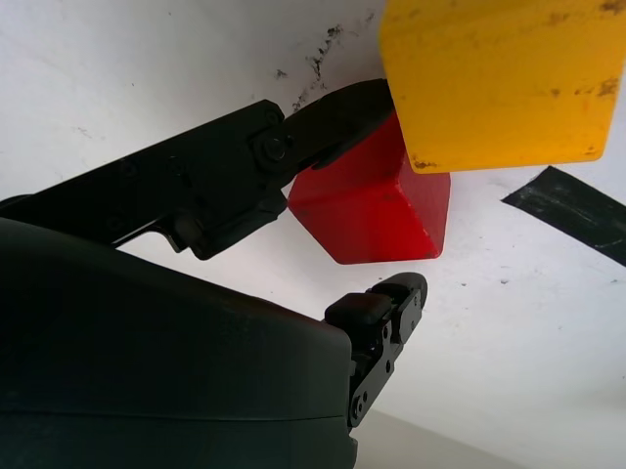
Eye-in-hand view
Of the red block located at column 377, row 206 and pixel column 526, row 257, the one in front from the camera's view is the red block located at column 377, row 206.
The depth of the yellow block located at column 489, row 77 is 9 centimetres.
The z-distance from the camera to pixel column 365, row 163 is 14 centimetres.
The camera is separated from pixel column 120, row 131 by 22 centimetres.
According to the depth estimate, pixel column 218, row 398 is 6 centimetres from the camera.
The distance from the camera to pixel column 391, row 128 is 14 centimetres.
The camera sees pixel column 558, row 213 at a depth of 18 centimetres.
